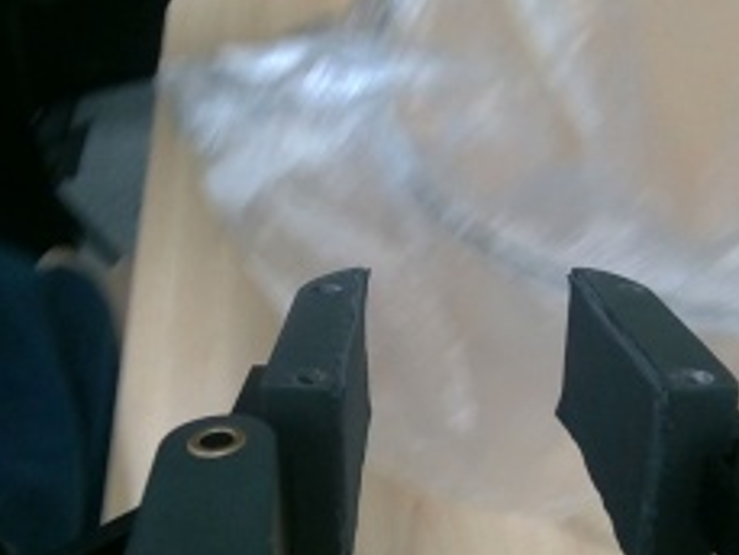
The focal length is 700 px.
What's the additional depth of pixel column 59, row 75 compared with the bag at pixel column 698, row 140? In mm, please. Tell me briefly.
My estimate is 1230 mm.

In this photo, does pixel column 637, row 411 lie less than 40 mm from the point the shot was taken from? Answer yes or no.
no

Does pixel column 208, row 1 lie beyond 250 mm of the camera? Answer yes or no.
yes

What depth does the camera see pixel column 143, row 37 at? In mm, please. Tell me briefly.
Looks like 1467 mm.

